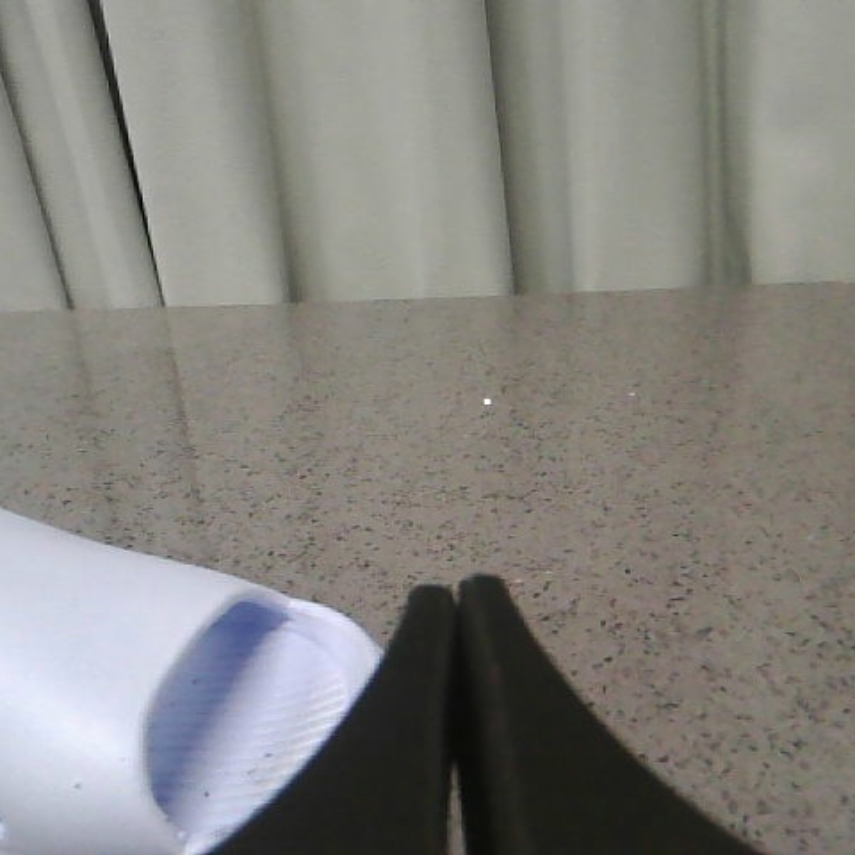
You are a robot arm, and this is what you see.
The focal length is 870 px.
gap fingertips the slipper at (98, 699):
10.9 centimetres
